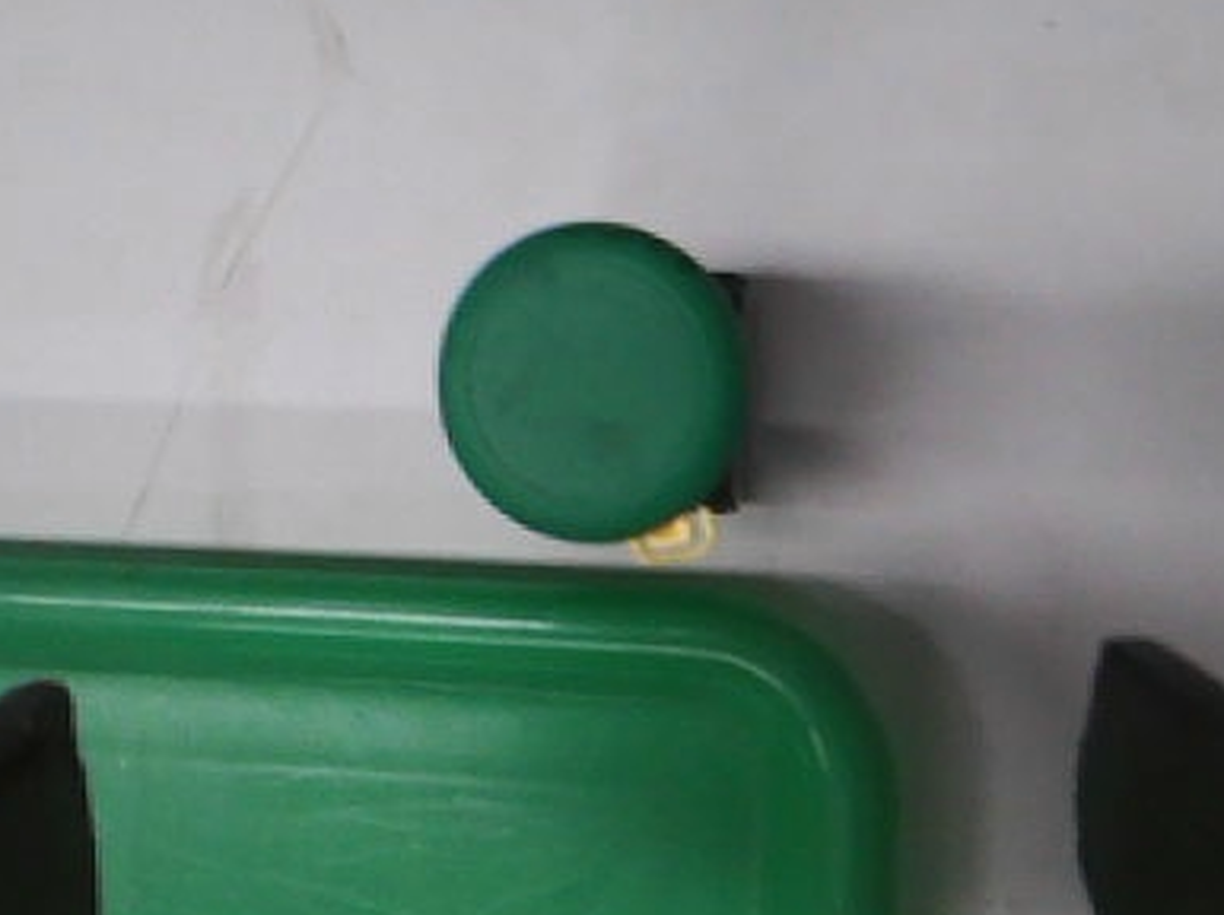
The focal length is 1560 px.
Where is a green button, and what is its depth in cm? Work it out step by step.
Pixel: (596, 389)
Edge pixels: (594, 223), (594, 541)
Size in the image = 541 − 223 = 318 px
Physical size ≈ 3.9 cm
Depth = focal length × physical size ÷ size in the image = 1560 × 3.9 ÷ 318 = 19.1 cm
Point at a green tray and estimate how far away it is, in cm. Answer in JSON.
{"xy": [360, 837], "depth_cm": 26.9}
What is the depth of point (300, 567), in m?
0.252
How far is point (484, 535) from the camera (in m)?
0.267
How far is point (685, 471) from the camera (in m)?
0.188
